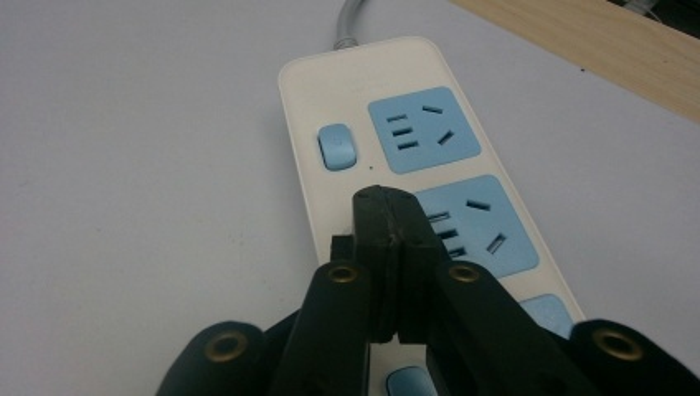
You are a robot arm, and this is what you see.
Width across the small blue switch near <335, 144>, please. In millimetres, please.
12 mm
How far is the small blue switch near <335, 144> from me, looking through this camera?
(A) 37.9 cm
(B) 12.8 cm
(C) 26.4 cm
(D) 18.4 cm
B
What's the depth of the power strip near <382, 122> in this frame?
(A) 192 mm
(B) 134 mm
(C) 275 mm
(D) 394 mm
B
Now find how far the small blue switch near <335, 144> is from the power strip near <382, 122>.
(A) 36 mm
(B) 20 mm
B
